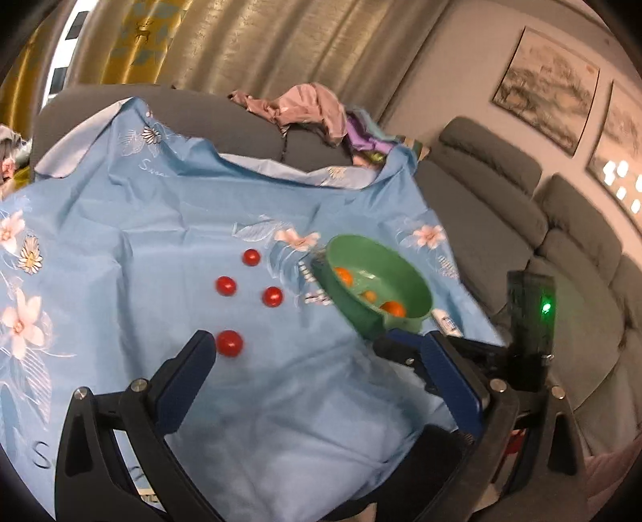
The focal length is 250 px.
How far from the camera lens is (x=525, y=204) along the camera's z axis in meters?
0.790

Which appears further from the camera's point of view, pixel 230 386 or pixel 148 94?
pixel 148 94

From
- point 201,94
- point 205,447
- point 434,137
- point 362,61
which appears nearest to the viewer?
point 205,447

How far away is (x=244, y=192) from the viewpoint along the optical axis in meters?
0.573

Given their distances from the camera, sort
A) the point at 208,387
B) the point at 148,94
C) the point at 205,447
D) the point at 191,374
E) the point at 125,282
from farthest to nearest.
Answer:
the point at 148,94
the point at 125,282
the point at 208,387
the point at 205,447
the point at 191,374

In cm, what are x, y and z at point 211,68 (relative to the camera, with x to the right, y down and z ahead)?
(-45.5, -79.8, 69.6)

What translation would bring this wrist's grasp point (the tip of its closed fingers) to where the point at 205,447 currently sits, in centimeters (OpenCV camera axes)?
(-9.5, 11.6, 1.1)

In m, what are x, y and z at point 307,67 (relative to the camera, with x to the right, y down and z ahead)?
(-0.070, -0.939, 0.909)

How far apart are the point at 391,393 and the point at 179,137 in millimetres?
645

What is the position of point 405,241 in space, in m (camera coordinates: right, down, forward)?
(0.285, -0.070, 0.802)

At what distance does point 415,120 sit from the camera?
4.310 feet

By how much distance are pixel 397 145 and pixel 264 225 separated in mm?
654

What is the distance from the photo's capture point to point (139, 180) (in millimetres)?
400

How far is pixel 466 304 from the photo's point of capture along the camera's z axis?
2.151 feet

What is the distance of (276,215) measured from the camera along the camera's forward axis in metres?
0.538

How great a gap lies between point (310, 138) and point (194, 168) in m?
0.387

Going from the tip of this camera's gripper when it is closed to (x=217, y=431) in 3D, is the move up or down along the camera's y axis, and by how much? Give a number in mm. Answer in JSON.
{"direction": "down", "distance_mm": 107}

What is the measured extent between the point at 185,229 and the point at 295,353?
0.245 metres

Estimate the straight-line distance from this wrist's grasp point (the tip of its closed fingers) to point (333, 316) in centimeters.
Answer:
20.9

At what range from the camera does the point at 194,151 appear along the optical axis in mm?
487

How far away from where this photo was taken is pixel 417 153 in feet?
3.614

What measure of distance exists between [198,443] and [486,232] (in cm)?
105.0

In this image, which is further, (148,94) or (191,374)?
(148,94)

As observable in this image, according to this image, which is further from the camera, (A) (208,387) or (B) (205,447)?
(A) (208,387)

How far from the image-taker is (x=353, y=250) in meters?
0.465

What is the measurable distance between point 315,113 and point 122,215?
0.609 m

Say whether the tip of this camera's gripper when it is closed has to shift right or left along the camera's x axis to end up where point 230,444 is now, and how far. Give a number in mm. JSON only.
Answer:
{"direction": "left", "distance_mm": 78}
